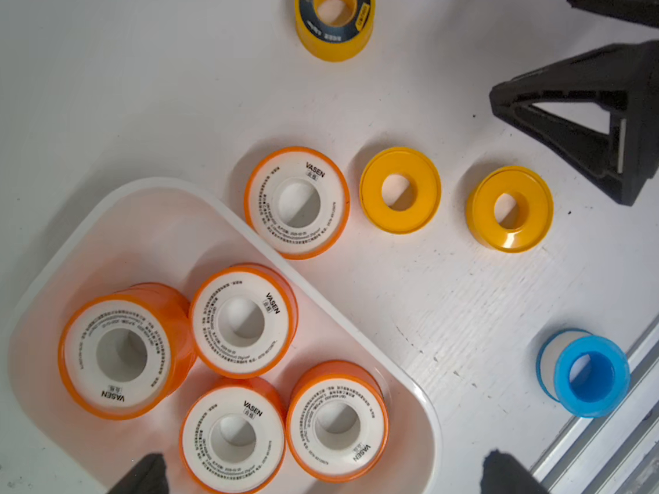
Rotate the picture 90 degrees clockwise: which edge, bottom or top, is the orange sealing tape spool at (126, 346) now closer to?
Top
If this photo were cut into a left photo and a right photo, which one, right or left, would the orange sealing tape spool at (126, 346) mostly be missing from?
Right
